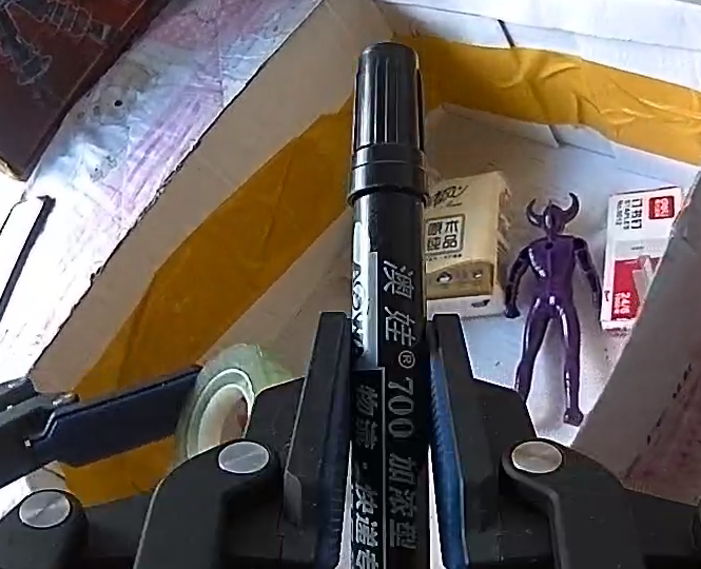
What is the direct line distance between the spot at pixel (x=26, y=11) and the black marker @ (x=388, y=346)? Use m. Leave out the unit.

0.750

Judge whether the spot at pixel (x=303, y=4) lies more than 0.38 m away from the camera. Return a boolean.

true

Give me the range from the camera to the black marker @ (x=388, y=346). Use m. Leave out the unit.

0.113

